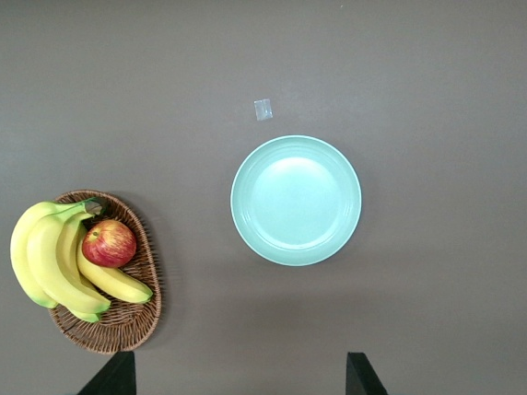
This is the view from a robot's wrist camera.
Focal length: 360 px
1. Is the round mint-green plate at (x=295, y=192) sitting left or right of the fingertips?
right
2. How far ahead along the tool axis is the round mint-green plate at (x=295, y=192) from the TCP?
roughly 40.0 centimeters
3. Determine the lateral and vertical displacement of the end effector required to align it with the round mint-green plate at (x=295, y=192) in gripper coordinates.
right by 5.7 centimeters, up by 7.7 centimeters
